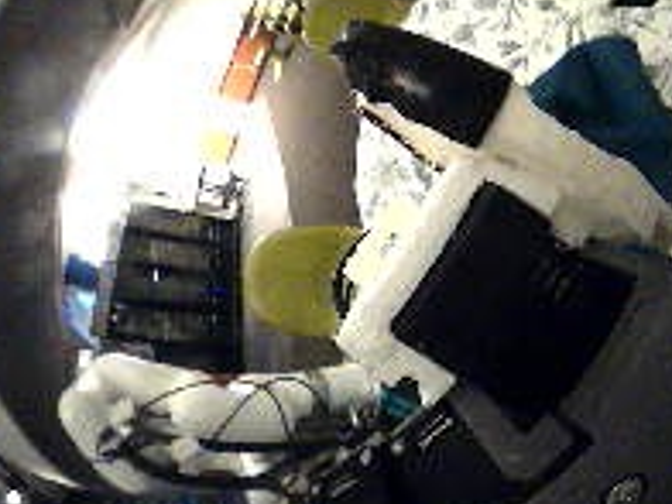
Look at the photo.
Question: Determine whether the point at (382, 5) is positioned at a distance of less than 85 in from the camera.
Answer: Yep.

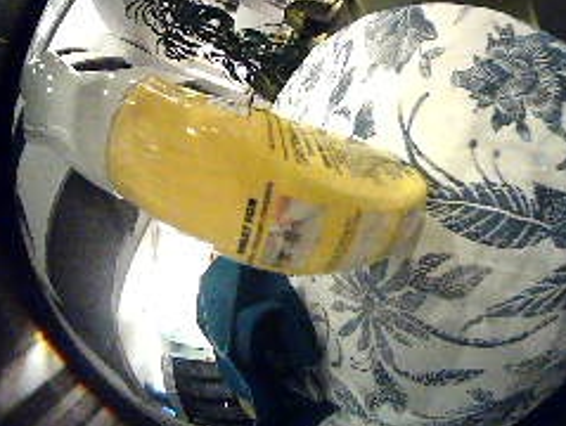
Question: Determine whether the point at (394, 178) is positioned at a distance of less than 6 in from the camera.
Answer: Yep.

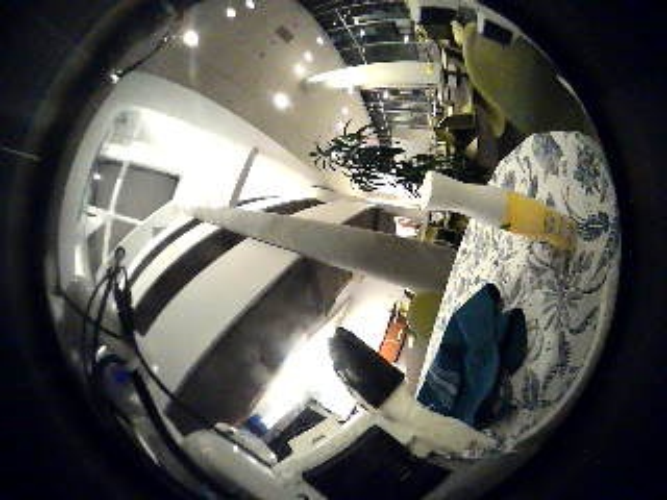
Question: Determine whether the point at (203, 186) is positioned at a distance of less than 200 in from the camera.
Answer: Yep.

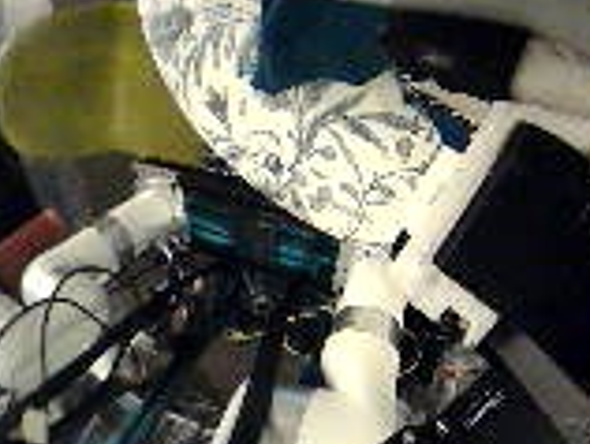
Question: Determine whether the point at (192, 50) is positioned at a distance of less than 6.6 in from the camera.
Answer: Nope.

